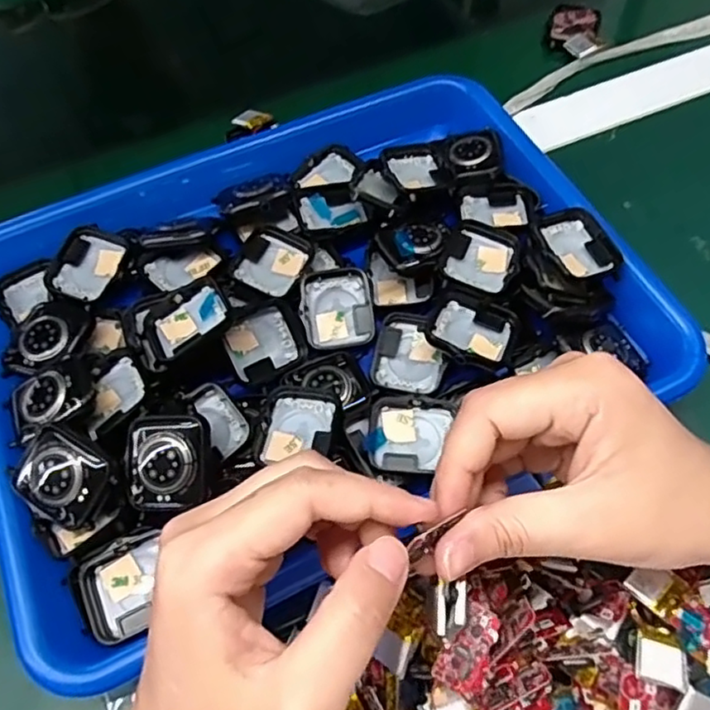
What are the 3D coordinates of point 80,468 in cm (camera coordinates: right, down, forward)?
(-11.4, 4.7, 26.4)

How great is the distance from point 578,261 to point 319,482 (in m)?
0.205

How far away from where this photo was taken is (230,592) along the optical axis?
0.179m

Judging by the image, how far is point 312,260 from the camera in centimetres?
34.9

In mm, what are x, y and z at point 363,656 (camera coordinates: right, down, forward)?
(2, 82, 174)

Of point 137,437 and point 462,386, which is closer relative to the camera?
point 137,437

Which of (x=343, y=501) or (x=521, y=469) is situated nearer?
(x=343, y=501)

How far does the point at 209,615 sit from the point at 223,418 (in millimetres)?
130

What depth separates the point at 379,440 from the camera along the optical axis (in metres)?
0.293

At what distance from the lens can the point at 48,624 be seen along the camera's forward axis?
254 mm

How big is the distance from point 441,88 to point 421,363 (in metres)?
0.191

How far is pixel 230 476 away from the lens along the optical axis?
28.9 cm

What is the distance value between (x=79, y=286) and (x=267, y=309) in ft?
0.349

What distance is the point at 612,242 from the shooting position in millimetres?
325

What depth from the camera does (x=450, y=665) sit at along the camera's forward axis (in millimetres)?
228

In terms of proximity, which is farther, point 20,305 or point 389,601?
point 20,305

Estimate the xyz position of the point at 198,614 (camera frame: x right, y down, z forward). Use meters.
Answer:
(-0.043, 0.072, 0.176)

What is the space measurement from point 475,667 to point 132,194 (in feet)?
1.012

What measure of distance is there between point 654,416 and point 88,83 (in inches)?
42.03

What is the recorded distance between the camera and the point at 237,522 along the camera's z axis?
182mm

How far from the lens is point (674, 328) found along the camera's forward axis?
30.7cm

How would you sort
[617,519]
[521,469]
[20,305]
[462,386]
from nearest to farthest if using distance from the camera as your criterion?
[617,519]
[521,469]
[462,386]
[20,305]

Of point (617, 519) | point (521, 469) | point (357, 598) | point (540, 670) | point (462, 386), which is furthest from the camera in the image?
point (462, 386)
